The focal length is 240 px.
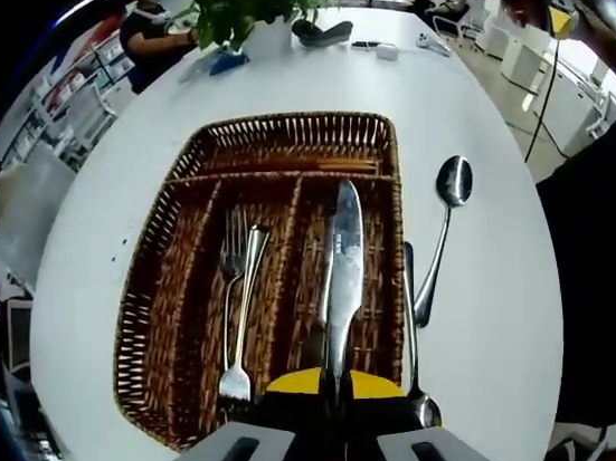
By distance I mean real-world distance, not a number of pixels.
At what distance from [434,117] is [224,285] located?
366mm

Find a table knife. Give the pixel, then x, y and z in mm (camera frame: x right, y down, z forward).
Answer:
[343, 268], at (19, 21, 126)

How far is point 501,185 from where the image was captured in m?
0.227

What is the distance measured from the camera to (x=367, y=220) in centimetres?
21.8

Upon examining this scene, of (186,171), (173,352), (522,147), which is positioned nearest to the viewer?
(173,352)

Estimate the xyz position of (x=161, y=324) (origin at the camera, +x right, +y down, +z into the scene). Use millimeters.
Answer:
(-159, 92, 201)

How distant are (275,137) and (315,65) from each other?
0.302 m

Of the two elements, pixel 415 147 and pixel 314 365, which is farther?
pixel 415 147

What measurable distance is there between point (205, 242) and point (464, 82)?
1.907 ft

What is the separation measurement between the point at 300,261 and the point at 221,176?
11.4 centimetres

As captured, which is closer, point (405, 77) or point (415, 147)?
point (415, 147)

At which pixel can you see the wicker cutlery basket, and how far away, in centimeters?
(291, 123), 26.1 centimeters

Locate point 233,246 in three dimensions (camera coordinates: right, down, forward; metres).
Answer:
(-0.074, 0.014, 0.224)

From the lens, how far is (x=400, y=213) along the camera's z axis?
0.554ft

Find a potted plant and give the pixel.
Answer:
(246, 6)

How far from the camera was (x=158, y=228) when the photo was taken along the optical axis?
229mm

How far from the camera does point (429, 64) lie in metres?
0.414

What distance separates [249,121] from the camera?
264 mm

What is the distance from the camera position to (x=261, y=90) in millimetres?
402

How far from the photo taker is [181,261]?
231mm
